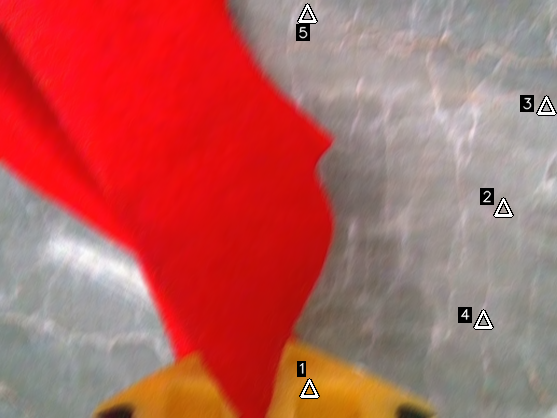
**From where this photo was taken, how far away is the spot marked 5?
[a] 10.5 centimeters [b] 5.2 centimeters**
[a] 10.5 centimeters

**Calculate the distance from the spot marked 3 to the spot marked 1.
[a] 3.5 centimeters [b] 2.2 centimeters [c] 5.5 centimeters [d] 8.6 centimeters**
[d] 8.6 centimeters

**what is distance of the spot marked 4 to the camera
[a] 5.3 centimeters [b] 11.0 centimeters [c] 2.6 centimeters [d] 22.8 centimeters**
[b] 11.0 centimeters

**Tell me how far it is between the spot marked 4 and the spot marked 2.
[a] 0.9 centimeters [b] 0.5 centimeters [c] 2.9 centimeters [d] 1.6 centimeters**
[c] 2.9 centimeters

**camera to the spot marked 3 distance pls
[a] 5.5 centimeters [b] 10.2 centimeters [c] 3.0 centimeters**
[b] 10.2 centimeters

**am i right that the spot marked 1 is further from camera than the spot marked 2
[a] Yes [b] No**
[b] No

